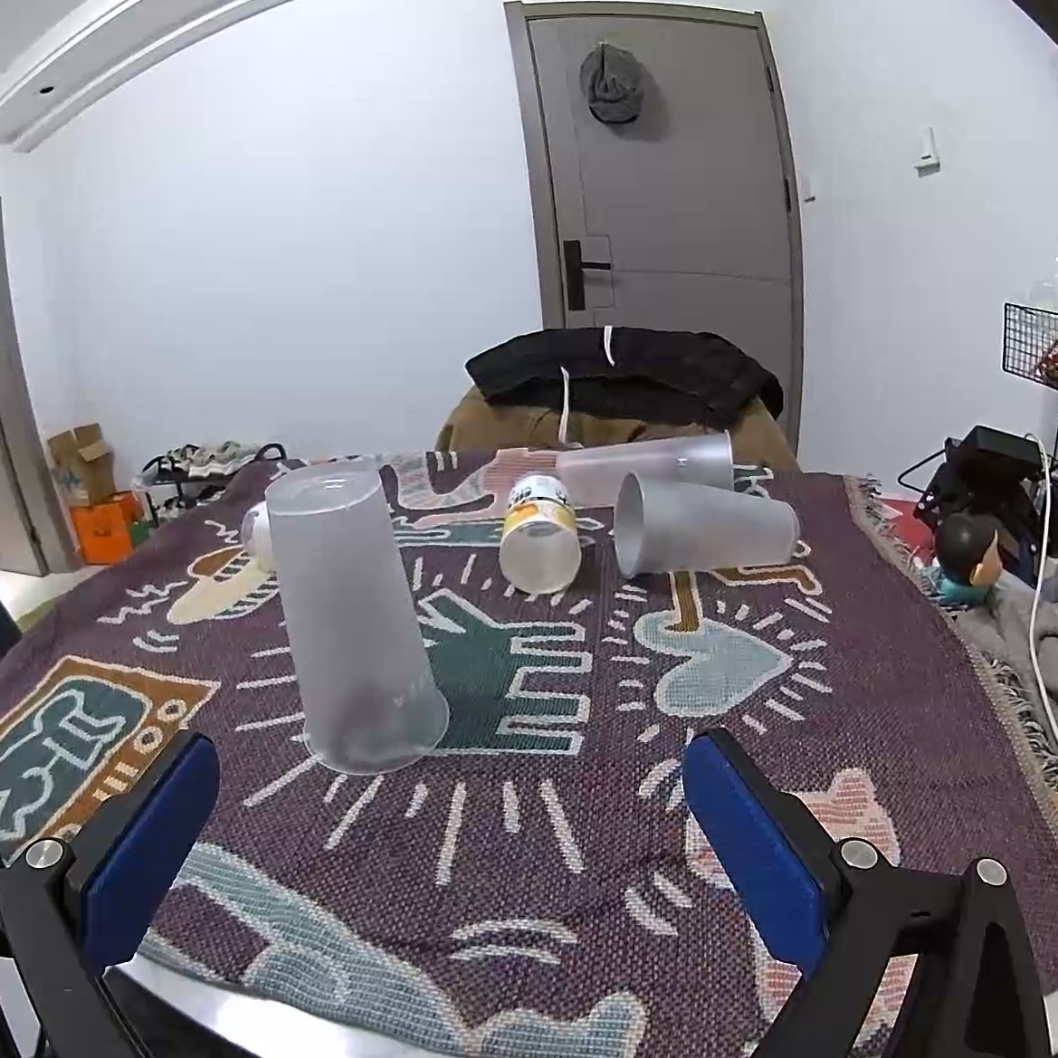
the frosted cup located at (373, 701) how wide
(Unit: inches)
About 2.6 inches
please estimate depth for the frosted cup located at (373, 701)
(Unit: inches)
About 10.9 inches
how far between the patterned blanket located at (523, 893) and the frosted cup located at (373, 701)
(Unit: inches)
About 4.7 inches
